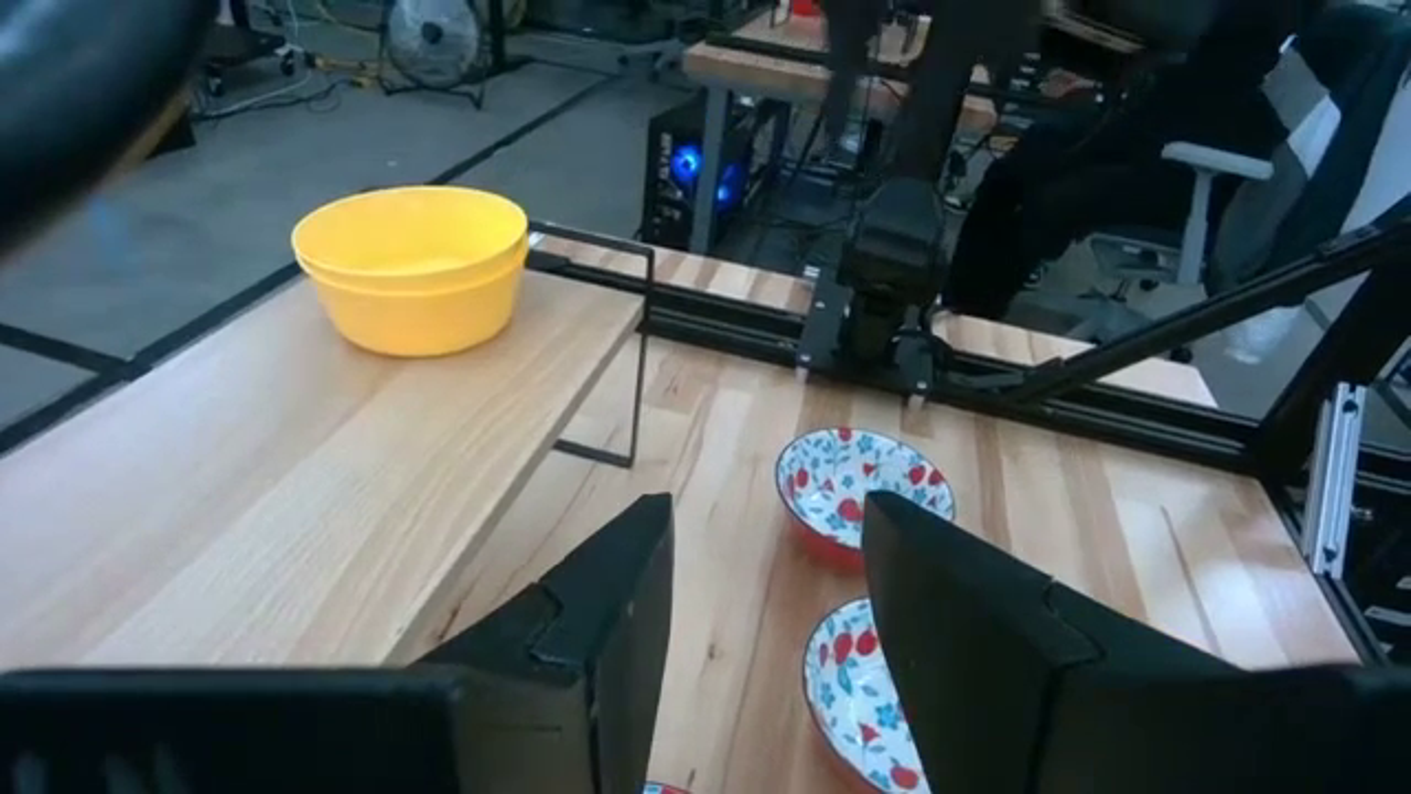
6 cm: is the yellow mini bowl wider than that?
Yes.
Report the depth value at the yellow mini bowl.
40.1 cm.
